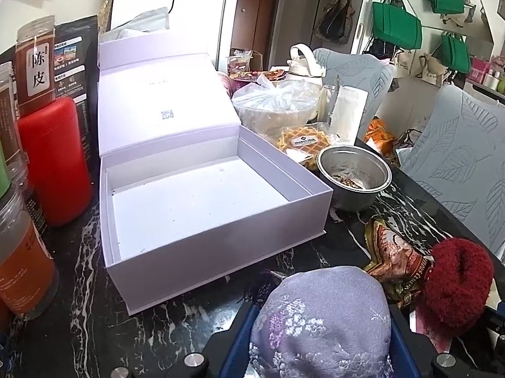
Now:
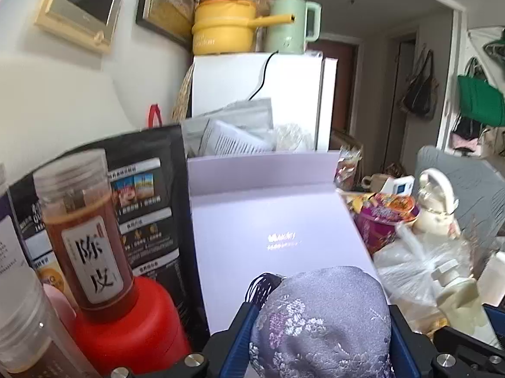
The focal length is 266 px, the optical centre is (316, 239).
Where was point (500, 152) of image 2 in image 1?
[417, 75]
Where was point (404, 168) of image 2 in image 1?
hidden
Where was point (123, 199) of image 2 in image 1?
[56, 62]
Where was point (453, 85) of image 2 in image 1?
[367, 10]
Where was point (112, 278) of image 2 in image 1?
[44, 80]
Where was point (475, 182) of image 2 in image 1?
[359, 69]
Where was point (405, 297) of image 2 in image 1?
[250, 109]
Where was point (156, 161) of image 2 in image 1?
[79, 38]
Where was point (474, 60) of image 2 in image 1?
out of view
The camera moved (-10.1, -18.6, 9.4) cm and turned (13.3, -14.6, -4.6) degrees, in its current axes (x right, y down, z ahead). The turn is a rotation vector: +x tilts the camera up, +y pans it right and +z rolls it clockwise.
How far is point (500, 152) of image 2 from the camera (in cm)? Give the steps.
In image 1: (417, 75)
Lens distortion: too large to triangulate
Estimated depth ≈ 184.8 cm
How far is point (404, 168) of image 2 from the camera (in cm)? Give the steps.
In image 1: hidden, so can't triangulate
Estimated depth ≈ 239.9 cm
